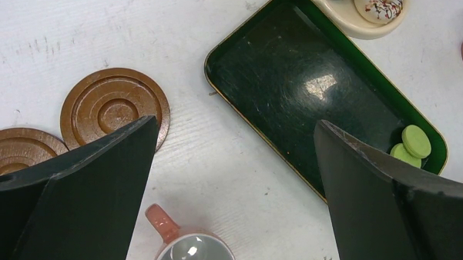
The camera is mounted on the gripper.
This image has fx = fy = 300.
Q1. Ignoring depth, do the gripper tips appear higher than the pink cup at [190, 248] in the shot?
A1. yep

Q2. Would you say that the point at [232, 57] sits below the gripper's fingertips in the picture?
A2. nope

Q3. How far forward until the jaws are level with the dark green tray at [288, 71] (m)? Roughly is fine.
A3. 0.19 m

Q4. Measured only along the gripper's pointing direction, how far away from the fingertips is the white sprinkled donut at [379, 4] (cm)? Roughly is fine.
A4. 27 cm

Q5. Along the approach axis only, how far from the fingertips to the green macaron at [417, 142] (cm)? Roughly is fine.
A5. 12 cm

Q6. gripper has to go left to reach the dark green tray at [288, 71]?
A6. nope

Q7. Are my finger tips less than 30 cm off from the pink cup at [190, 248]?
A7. yep

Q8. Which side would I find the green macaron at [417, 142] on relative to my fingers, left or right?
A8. right

